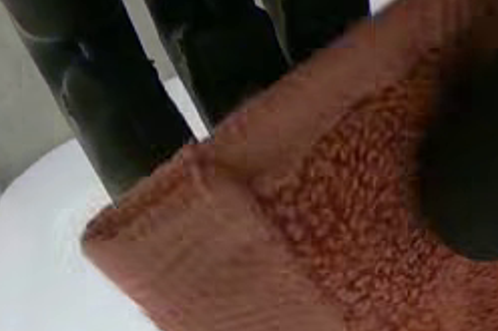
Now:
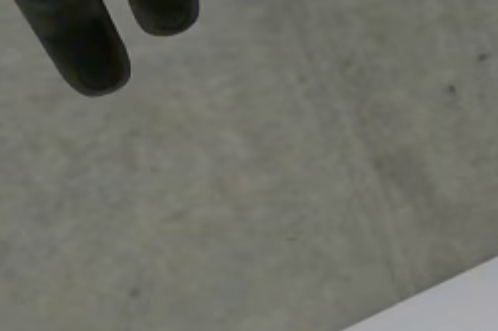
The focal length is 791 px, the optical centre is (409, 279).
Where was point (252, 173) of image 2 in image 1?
out of view
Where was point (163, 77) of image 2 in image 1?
out of view
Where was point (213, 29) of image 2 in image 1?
out of view
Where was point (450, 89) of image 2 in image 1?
out of view
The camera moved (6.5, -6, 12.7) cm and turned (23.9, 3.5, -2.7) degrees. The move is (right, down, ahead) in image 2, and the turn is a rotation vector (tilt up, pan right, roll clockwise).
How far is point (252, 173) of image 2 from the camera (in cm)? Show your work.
Match in image 1: out of view, so can't triangulate
Depth by eye ≈ 63.4 cm
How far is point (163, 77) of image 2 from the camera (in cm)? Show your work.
Match in image 1: out of view, so can't triangulate
Depth by eye ≈ 60.2 cm
